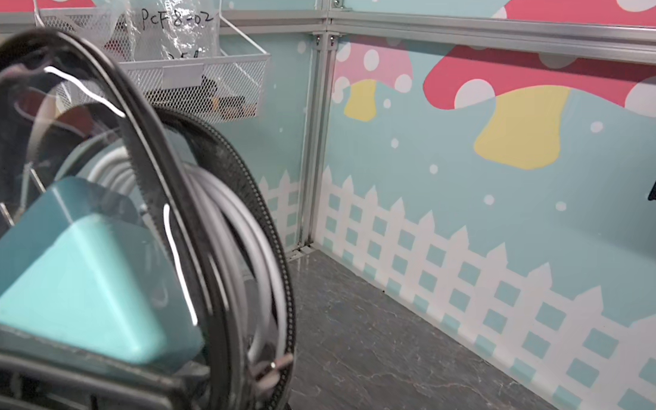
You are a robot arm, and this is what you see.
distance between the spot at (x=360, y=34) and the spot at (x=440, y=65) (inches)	6
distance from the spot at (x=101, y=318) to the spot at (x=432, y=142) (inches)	27
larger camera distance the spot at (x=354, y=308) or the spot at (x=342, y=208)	spot at (x=342, y=208)
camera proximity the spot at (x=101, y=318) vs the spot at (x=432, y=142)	spot at (x=101, y=318)
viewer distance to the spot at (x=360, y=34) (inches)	29
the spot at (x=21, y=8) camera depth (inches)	17
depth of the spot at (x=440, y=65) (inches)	27
